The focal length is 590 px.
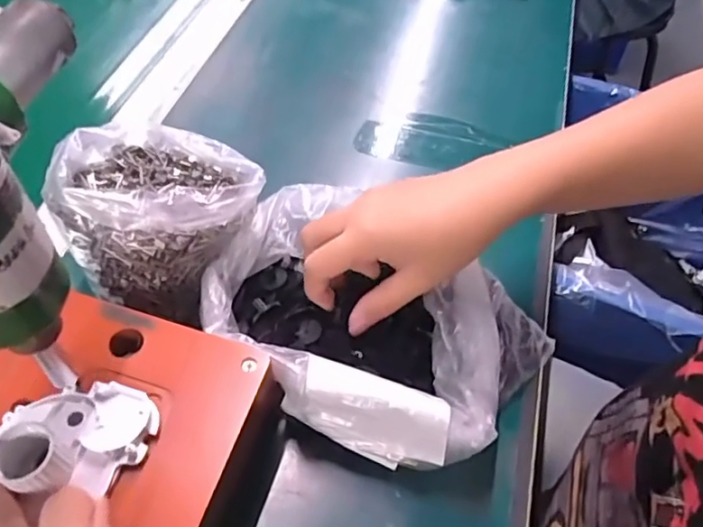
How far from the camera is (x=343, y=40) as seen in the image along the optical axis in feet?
1.95

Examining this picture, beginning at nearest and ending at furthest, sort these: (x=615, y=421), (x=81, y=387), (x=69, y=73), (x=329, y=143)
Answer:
1. (x=81, y=387)
2. (x=615, y=421)
3. (x=329, y=143)
4. (x=69, y=73)

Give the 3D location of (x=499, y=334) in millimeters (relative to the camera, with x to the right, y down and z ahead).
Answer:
(95, 46, 378)

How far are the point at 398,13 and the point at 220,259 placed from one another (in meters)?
0.41

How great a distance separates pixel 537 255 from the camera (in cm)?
42.8

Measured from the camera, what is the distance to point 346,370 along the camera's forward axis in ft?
1.04

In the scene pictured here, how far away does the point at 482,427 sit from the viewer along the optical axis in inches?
12.53

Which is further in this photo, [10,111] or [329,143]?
[329,143]

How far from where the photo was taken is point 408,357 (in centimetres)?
35.9

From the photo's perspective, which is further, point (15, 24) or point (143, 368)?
point (143, 368)

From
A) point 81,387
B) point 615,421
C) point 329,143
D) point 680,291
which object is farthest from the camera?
point 680,291

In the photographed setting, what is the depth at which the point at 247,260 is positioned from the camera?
1.209ft

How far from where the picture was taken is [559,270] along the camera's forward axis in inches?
24.57

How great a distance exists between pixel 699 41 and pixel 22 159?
1820mm

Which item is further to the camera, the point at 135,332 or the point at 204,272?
the point at 204,272

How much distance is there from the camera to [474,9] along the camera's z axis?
663 millimetres

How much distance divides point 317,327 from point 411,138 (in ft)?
0.76

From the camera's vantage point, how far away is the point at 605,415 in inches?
14.53

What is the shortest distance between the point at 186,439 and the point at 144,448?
1.9 cm

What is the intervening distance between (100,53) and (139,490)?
564 mm

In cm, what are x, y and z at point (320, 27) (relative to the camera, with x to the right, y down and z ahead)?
(-3.1, -24.0, 59.6)

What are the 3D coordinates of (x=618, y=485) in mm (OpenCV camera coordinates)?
(146, 121, 322)

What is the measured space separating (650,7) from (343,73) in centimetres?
84.2
